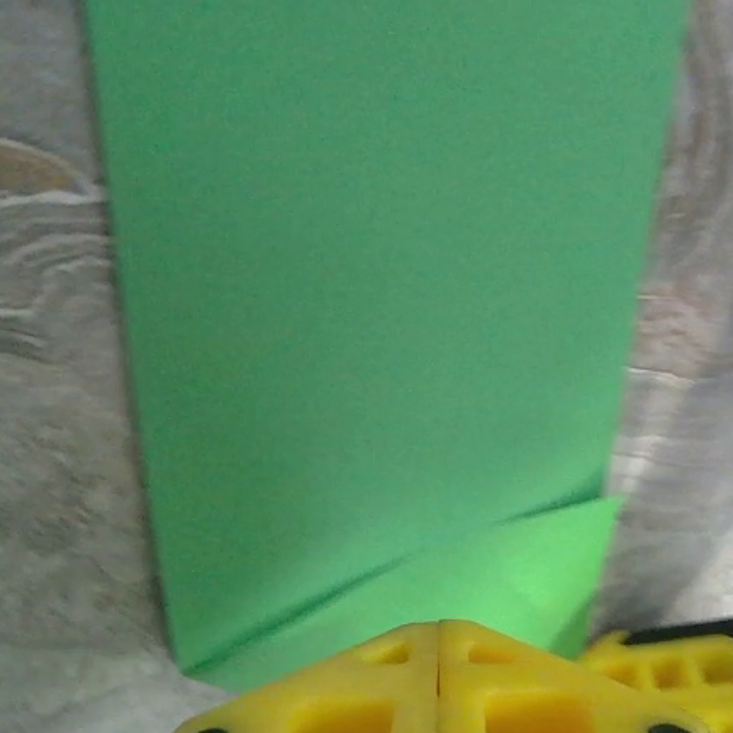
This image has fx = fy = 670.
How far forward of the tool tip is the green sheet near (379, 204), along the tool axis? Measure in mm.
=> 32
Would the green paper near (520, 577) remain out ahead of the end effector after it moves 100 mm forward? Write 1 for yes and 0 for no.
=> 0
what's the in-plane offset to the green sheet near (379, 204) from the tool tip's line
Measure in mm.
=> 8 left, then 57 up
Is the closest approach of the TCP's axis to the green paper near (520, 577) within 10 mm? Write 1 for yes and 0 for no.
=> 0
